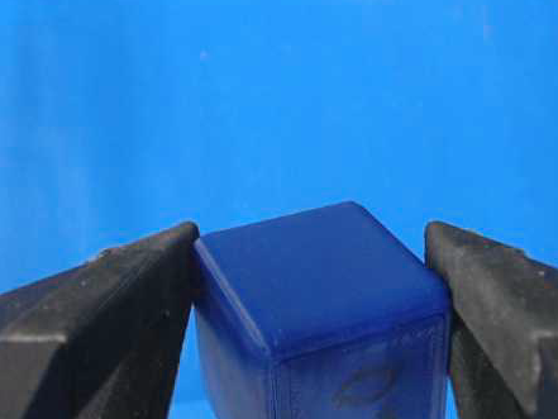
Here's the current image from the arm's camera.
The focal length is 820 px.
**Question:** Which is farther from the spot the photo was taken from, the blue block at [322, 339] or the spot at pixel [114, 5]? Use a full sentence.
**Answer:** Comparing the blue block at [322, 339] with the spot at pixel [114, 5], the object at greater depth is the spot at pixel [114, 5].

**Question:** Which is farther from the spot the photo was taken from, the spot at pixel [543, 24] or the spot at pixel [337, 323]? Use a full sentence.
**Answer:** Comparing the spot at pixel [543, 24] with the spot at pixel [337, 323], the object at greater depth is the spot at pixel [543, 24].

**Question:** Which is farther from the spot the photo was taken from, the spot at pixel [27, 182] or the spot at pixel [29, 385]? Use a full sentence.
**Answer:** Comparing the spot at pixel [27, 182] with the spot at pixel [29, 385], the object at greater depth is the spot at pixel [27, 182].

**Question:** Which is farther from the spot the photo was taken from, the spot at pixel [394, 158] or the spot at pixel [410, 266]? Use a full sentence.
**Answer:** Comparing the spot at pixel [394, 158] with the spot at pixel [410, 266], the object at greater depth is the spot at pixel [394, 158].

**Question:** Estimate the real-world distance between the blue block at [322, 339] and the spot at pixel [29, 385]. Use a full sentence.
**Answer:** The actual distance between the blue block at [322, 339] and the spot at pixel [29, 385] is close to 0.053 m.

